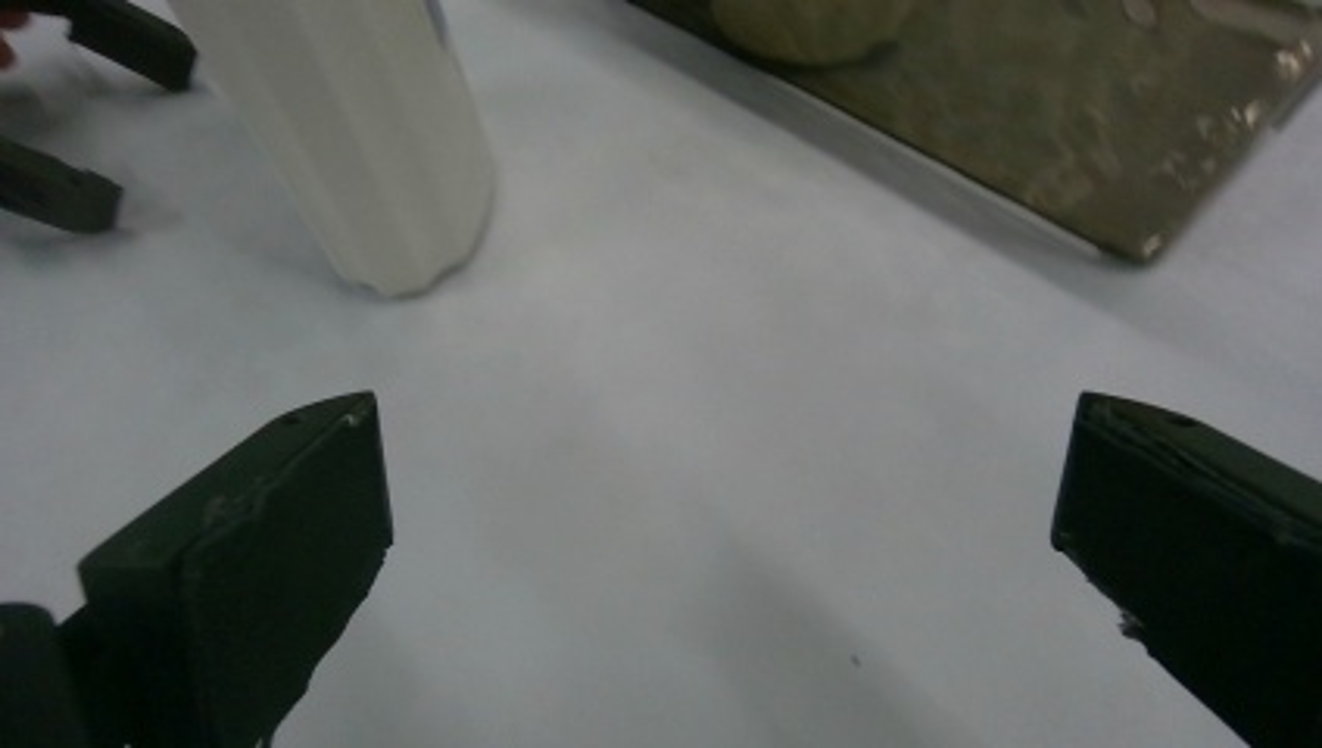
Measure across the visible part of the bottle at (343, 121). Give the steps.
Physical size ~ 5.6 cm
Endpoints: (271, 158), (458, 65)
Apparent size = sqrt((458 - 271)**2 + (158 - 65)**2) = 209 px
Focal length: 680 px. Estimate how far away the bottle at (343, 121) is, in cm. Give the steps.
Distance from the camera = focal length * physical size / apparent size = 680 * 5.6 / 209 = 18.2 cm
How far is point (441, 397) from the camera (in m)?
0.188
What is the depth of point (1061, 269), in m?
0.200
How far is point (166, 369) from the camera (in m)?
0.199
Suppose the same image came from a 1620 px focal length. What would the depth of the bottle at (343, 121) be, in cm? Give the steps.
Distance from the camera = focal length * physical size / apparent size = 1620 * 5.6 / 209 = 43.4 cm
